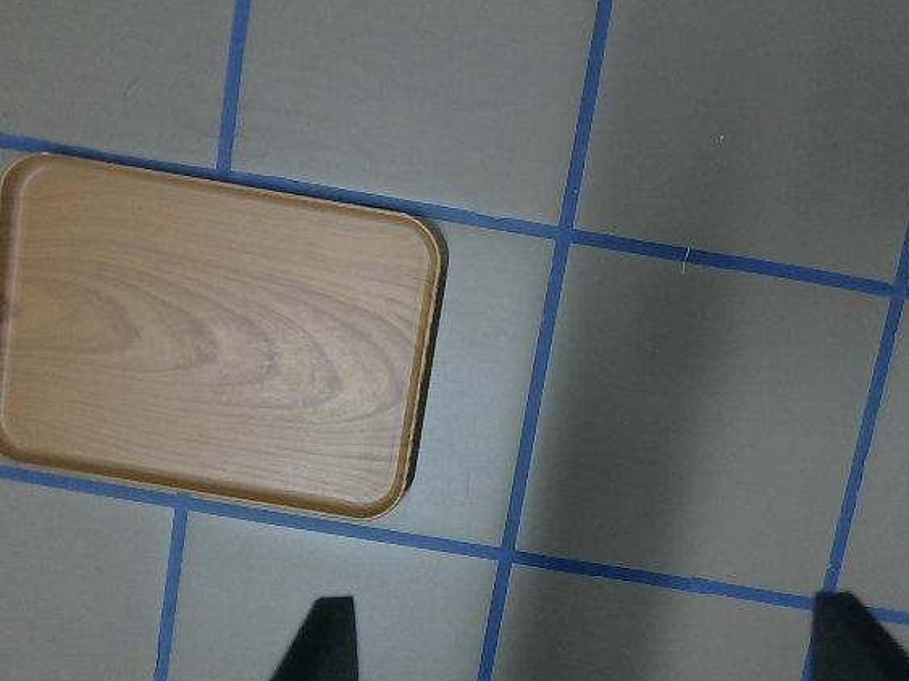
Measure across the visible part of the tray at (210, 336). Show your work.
True span: about 22.1 cm
Edge pixels: (180, 487), (230, 186)
Span in the image = sqrt((230 - 180)^2 + (487 - 186)^2) = 305 px
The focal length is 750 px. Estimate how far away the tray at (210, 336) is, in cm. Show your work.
Depth = focal length * true span / span in the image = 750 * 22.1 / 305 = 54.3 cm
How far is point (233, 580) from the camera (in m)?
0.556
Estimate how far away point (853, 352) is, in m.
0.536
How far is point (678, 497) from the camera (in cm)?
54.9
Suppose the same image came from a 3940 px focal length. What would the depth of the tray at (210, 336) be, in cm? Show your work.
Depth = focal length * true span / span in the image = 3940 * 22.1 / 305 = 285.5 cm
